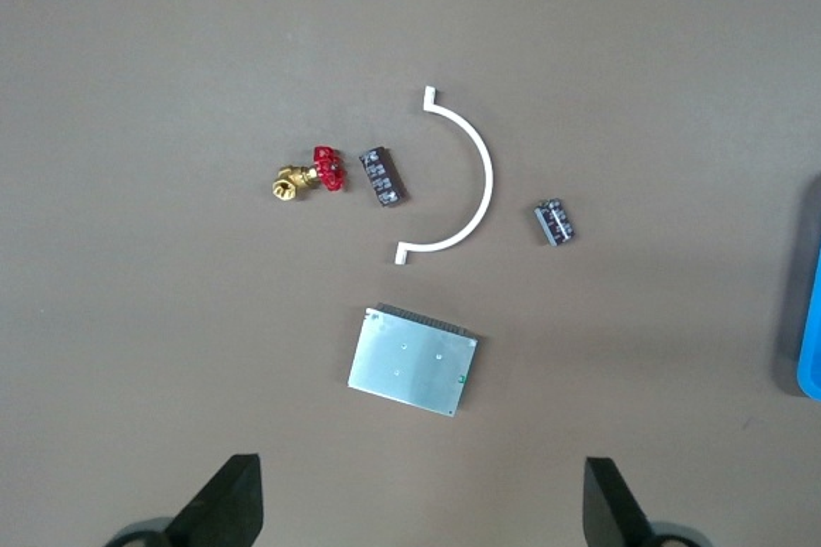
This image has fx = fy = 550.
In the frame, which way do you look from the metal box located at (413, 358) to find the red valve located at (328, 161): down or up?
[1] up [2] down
1
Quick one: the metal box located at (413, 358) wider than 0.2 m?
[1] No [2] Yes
1
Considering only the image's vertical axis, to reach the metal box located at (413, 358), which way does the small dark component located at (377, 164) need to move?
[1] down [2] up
1
